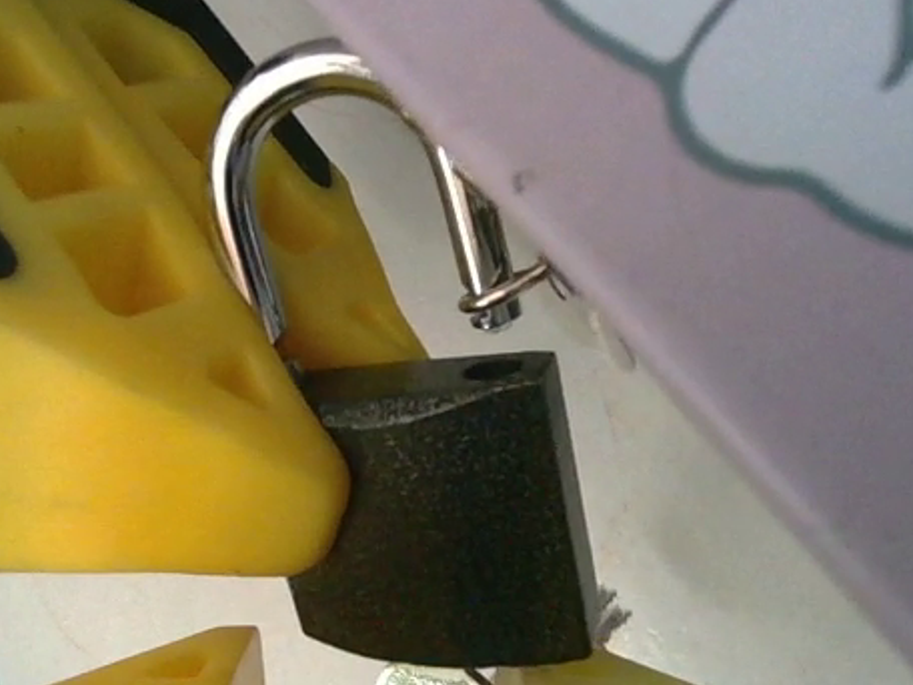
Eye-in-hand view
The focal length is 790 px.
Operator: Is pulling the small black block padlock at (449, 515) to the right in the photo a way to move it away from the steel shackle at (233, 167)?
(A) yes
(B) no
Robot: (A)
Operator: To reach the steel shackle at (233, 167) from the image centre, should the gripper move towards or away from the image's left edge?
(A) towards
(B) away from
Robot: (A)
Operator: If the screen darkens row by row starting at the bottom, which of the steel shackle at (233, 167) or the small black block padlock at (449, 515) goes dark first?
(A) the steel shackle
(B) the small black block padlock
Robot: (B)
